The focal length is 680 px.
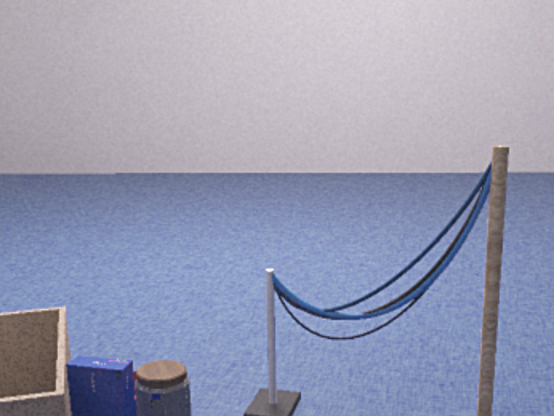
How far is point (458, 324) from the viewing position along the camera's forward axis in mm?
1581

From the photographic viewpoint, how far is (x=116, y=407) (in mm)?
936

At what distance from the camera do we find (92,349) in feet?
4.743

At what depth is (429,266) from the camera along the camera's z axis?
207.0 cm

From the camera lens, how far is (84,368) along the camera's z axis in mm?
936

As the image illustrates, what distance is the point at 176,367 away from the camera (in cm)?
102.6

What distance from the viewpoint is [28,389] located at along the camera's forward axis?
1204mm

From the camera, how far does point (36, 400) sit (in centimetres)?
84.3
